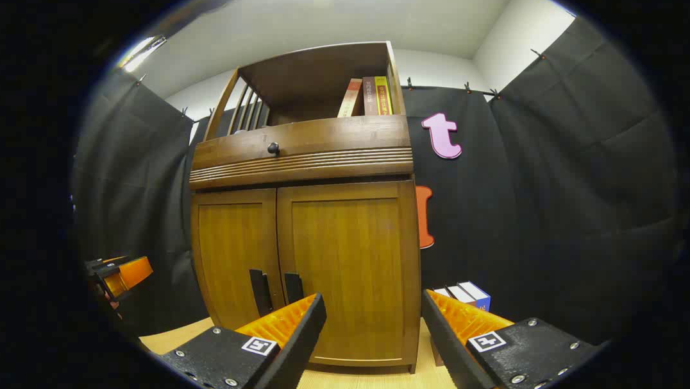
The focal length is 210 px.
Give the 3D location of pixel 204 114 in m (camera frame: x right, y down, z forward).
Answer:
(-1.160, -0.729, 1.264)

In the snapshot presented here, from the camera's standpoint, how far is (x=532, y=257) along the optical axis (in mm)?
688

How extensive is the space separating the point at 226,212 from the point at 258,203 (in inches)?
3.74

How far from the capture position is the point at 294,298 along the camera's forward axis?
363 mm

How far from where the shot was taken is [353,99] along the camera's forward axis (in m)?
0.64

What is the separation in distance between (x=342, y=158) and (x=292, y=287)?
0.32 metres

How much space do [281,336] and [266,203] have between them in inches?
14.96

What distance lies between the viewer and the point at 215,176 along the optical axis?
449mm

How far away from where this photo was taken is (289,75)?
2.336ft

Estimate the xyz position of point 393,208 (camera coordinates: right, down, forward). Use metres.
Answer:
(0.092, 0.030, 0.384)

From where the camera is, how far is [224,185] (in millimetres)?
439

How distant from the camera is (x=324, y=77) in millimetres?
744

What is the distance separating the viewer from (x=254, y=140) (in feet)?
1.51

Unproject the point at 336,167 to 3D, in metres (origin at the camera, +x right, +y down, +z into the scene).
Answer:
(-0.017, -0.062, 0.412)

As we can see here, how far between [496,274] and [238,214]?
1.14m

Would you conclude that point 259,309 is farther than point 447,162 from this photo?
No

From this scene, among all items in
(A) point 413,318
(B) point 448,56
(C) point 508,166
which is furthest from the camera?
(B) point 448,56

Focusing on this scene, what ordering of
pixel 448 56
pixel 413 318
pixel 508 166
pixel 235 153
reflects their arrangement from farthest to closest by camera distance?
1. pixel 448 56
2. pixel 508 166
3. pixel 235 153
4. pixel 413 318

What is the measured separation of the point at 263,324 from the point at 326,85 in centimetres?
96.2

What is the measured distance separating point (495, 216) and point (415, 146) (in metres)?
0.58

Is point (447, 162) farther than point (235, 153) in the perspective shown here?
Yes

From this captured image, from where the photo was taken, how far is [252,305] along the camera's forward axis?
0.39 metres

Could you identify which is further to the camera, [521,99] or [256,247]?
[521,99]
